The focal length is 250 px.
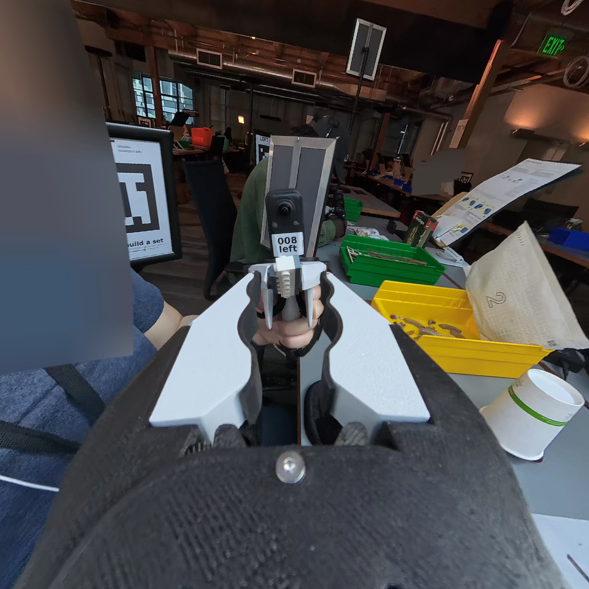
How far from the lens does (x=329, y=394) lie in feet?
0.23

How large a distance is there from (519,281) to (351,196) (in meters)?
1.84

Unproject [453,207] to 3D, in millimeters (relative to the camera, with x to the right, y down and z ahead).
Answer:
(740, -406, 1153)

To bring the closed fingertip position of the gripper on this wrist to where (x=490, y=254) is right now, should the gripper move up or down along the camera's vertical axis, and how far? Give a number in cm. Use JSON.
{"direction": "up", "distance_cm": 8.3}

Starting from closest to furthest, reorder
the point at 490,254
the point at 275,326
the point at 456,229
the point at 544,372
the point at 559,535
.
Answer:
the point at 275,326 < the point at 559,535 < the point at 544,372 < the point at 490,254 < the point at 456,229

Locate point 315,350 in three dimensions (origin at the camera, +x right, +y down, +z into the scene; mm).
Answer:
(44, 119, 521)

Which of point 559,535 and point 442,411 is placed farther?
point 559,535

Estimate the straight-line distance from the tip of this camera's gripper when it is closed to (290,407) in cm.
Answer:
44.2

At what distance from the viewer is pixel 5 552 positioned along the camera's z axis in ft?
0.50

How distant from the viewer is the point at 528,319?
1.612 feet

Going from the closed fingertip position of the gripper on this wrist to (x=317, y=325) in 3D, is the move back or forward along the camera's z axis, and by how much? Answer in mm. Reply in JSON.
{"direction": "forward", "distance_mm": 136}

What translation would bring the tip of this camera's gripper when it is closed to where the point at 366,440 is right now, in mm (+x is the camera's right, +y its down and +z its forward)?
(19, 48, -94)

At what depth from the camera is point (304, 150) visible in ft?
1.96

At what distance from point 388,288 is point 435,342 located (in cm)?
20.8

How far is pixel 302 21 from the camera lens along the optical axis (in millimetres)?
3631

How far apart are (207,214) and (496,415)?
3.687ft

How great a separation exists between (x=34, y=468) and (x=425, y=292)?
2.355 ft

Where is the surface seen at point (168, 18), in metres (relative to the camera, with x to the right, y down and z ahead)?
(-1.836, -4.010, 3.595)

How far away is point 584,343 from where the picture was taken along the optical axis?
421 millimetres

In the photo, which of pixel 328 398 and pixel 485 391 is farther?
pixel 485 391

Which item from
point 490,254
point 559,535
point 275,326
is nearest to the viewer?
point 275,326

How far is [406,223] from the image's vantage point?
4.11m

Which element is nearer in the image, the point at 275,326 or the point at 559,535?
the point at 275,326

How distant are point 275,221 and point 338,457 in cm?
28.0

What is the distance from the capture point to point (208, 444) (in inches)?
2.60

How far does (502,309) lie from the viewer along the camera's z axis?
0.54 m

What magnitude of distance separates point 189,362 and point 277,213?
0.25 meters
